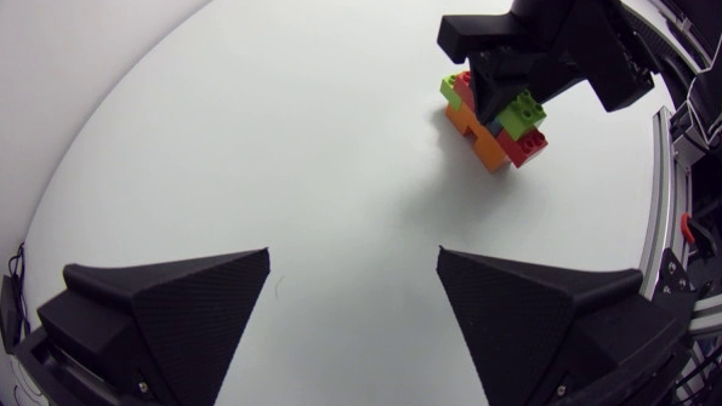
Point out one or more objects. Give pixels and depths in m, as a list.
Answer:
- orange brick [483,141]: 0.228 m

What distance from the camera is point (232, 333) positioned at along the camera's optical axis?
0.256ft

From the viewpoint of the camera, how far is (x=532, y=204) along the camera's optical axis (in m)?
0.226

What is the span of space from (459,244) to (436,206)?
1.52 inches

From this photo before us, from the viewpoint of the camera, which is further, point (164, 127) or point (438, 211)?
point (164, 127)

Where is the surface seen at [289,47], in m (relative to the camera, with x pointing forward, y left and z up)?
(0.323, 0.097, 0.210)

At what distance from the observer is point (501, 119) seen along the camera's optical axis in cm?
18.6

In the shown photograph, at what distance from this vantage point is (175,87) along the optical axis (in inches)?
12.79

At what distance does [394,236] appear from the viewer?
22.8 centimetres

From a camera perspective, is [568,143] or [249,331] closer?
[249,331]

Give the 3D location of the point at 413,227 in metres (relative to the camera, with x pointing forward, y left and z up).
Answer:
(0.230, -0.044, -0.021)

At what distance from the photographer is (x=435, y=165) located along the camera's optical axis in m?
0.247

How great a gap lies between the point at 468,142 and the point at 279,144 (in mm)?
191

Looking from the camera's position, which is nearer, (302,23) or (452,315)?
(452,315)

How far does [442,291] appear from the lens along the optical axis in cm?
21.0

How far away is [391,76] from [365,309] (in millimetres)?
243

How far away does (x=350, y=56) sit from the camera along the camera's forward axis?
30.5 centimetres

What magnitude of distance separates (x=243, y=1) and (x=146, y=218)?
0.442 meters
